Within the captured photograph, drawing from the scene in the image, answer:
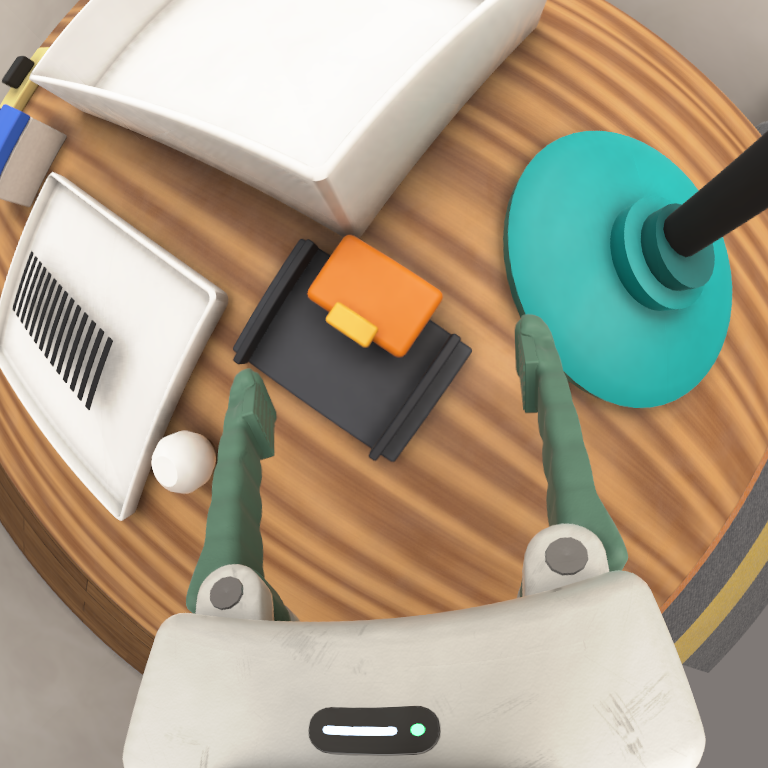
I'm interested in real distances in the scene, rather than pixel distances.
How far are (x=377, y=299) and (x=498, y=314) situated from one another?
112mm

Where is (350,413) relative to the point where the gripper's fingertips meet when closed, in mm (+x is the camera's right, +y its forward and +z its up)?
(-31, 130, -33)

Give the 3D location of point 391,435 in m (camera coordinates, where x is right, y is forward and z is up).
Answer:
(0.006, 0.282, -0.041)

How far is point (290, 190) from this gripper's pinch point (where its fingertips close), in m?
0.158

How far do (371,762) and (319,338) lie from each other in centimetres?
29.2

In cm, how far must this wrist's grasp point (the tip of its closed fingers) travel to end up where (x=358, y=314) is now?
9.6

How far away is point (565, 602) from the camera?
0.046 metres

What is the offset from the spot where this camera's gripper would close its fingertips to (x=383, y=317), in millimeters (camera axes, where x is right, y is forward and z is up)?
(-3, 84, 41)

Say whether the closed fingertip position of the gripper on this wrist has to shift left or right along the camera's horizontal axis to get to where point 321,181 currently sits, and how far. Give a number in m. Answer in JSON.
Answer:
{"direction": "left", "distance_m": 0.037}

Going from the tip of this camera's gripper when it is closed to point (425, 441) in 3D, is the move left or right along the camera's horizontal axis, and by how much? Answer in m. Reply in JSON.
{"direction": "right", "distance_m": 0.035}

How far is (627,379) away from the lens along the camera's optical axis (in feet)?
0.873

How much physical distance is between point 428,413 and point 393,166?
204 millimetres

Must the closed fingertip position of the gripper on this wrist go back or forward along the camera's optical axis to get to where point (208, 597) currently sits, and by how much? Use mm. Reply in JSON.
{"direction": "back", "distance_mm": 108}

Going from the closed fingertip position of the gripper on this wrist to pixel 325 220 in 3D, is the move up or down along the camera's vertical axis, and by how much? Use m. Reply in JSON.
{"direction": "up", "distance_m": 0.125}

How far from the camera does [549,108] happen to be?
0.886 feet

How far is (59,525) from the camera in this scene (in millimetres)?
379

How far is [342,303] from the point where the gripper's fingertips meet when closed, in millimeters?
105

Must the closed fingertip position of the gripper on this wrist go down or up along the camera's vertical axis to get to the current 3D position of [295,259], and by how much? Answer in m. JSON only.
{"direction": "up", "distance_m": 0.093}

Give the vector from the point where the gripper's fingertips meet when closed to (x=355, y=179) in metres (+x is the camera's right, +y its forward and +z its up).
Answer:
(-0.021, 0.030, 0.124)

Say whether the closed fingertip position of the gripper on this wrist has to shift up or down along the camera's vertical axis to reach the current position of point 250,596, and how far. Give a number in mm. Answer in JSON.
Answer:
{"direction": "down", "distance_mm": 56}
